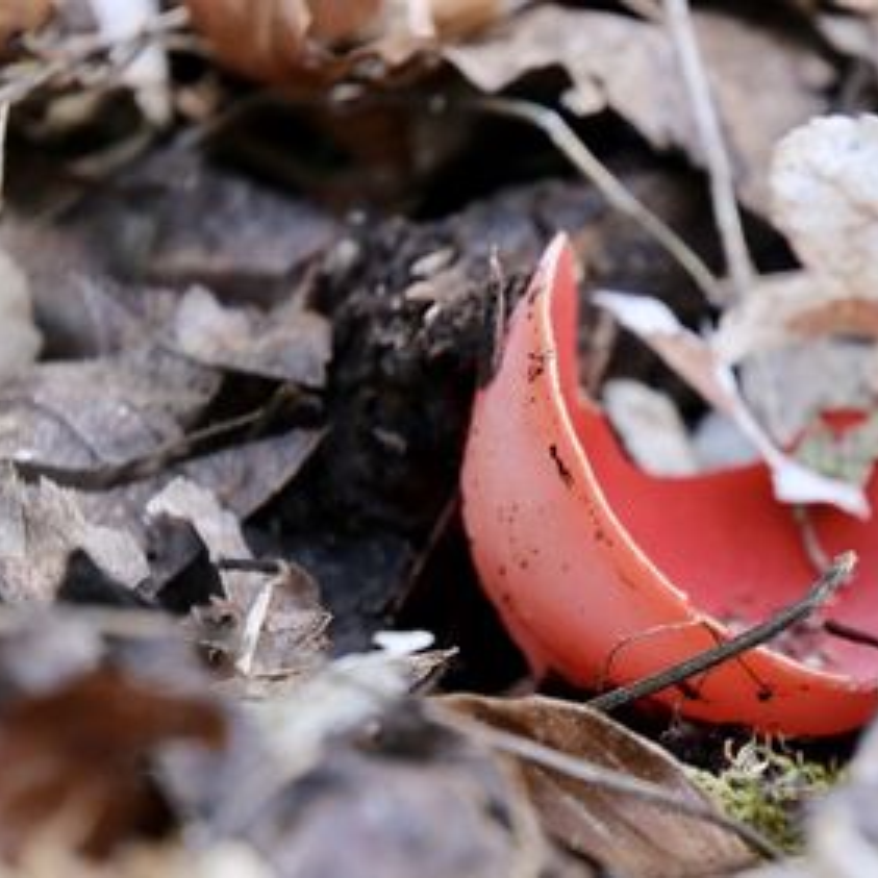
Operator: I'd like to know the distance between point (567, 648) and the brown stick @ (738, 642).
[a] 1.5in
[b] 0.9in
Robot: b
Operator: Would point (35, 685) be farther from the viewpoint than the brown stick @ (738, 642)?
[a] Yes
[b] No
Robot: b
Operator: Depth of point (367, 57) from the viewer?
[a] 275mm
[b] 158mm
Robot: a
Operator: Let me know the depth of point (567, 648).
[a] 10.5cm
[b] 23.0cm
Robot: b
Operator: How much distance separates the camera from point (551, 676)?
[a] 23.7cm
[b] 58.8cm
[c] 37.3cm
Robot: a
